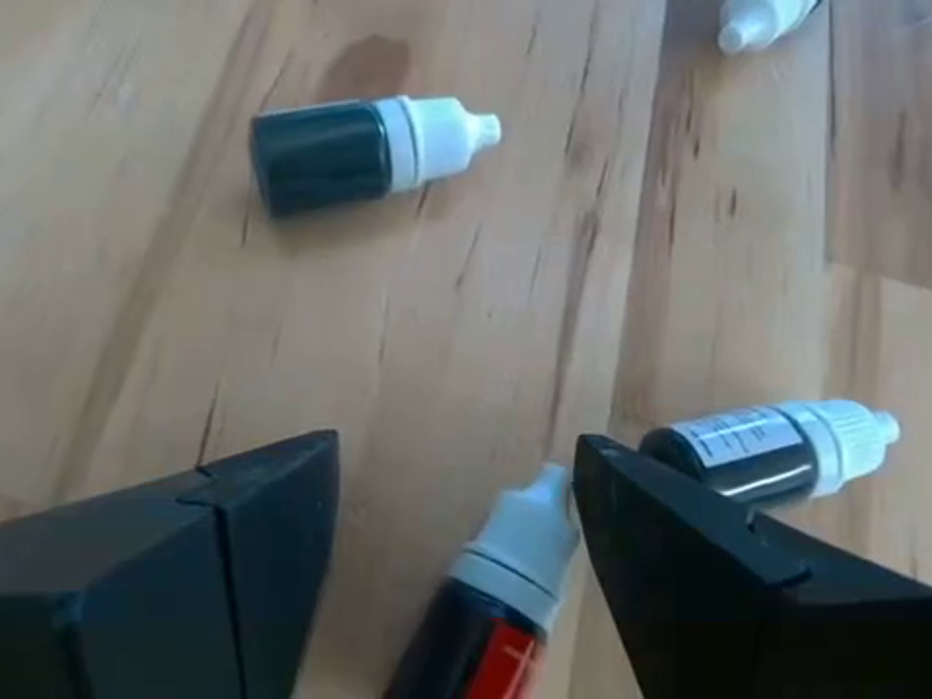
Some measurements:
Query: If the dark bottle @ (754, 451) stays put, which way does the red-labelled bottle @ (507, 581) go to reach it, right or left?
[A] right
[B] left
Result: A
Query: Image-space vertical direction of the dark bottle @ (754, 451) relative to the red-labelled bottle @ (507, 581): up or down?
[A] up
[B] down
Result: A
